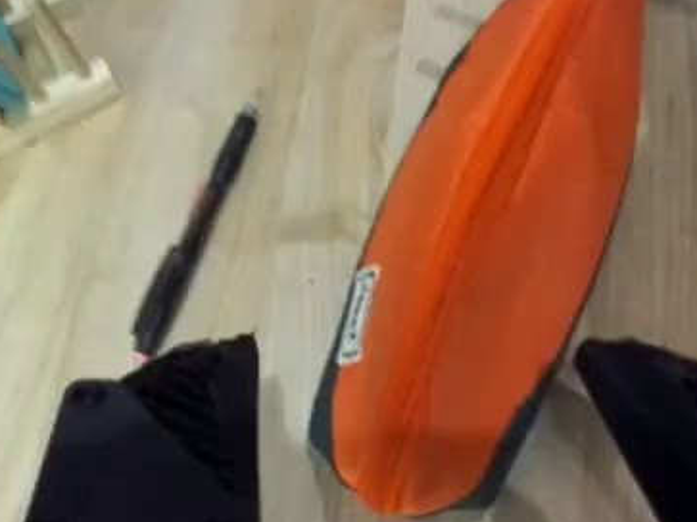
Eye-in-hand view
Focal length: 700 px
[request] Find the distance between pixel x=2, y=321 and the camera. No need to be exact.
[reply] It's roughly 32 cm from the lens.
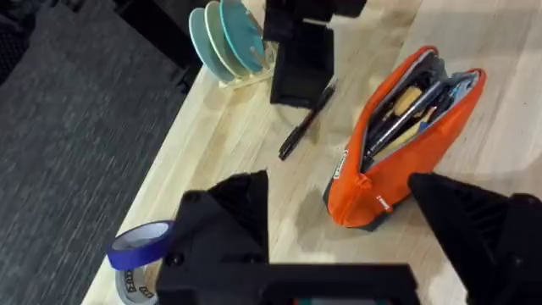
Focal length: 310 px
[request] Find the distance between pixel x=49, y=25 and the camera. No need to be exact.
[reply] It's roughly 235 cm from the lens.
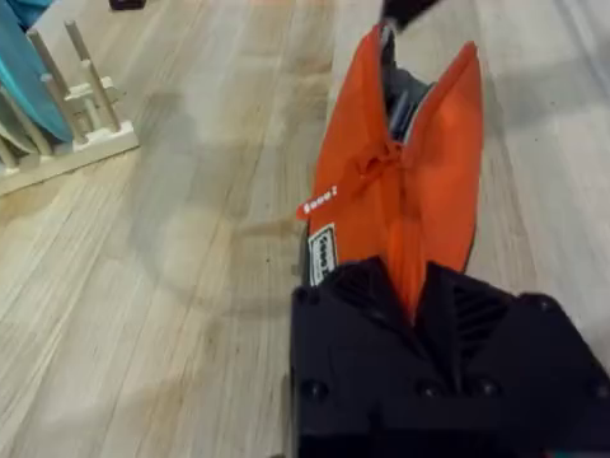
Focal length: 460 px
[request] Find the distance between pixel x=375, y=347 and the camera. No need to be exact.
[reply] It's roughly 12 cm from the lens.
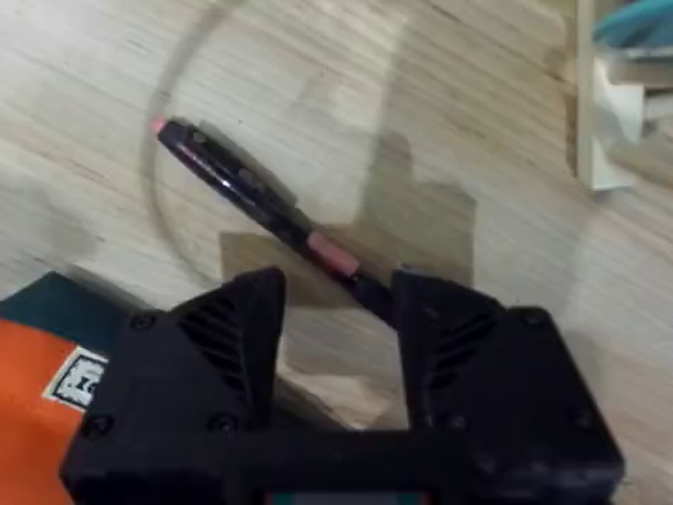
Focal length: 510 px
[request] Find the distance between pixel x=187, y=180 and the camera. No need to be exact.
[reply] It's roughly 20 cm from the lens.
